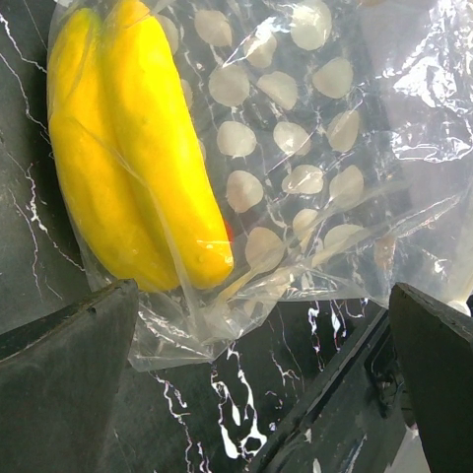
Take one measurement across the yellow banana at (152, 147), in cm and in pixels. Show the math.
Real size ≈ 3.4 cm
Edges: (122, 157), (195, 134)
Size in pixels = √((195 - 122)² + (157 - 134)²) = 77 px
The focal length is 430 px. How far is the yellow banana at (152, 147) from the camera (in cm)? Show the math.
Depth = focal length · real size / size in pixels = 430 · 3.4 / 77 = 19.0 cm
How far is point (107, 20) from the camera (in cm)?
20.0
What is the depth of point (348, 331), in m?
0.442
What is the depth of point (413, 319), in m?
0.127
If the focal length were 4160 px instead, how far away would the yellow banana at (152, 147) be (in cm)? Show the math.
Depth = focal length · real size / size in pixels = 4160 · 3.4 / 77 = 183.7 cm
